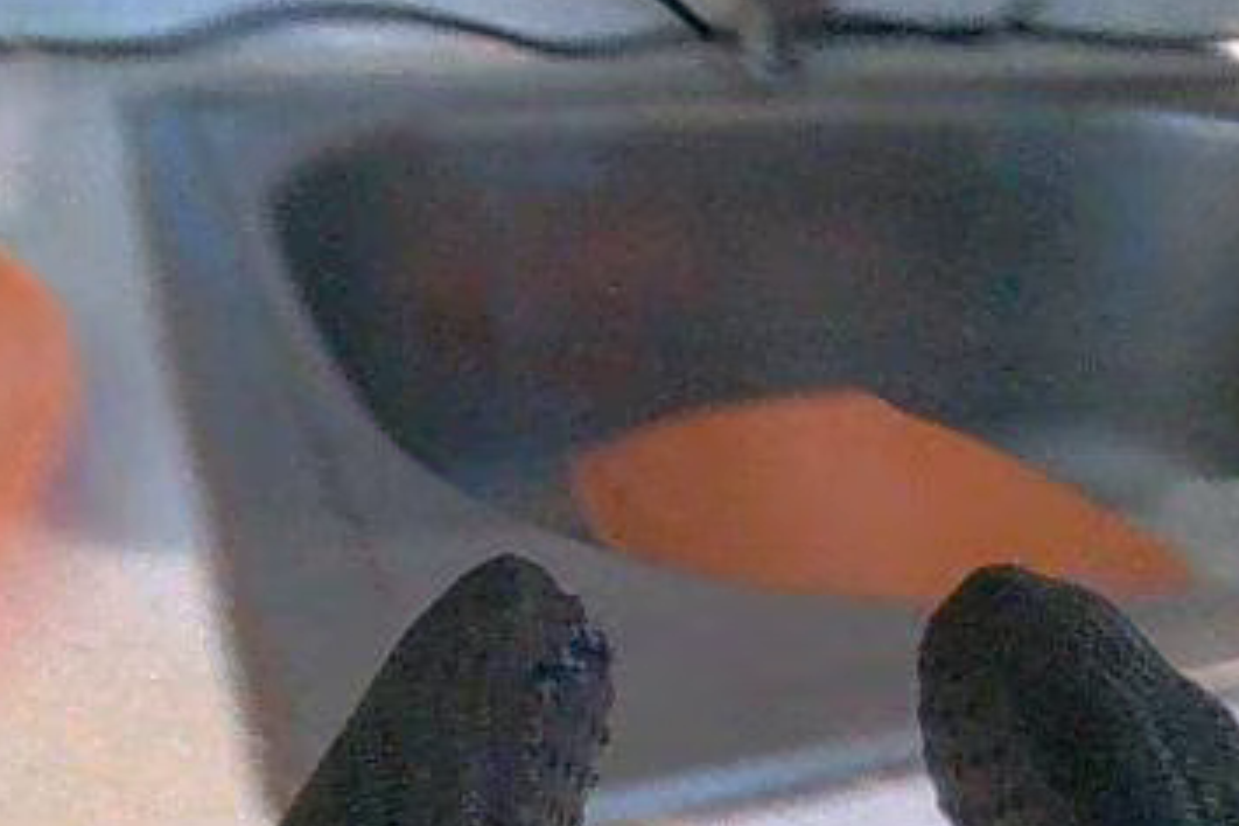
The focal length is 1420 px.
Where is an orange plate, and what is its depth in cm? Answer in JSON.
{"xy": [848, 495], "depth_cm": 51.8}
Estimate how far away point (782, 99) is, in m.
0.555
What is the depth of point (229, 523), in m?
0.245
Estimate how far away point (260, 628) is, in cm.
21.8
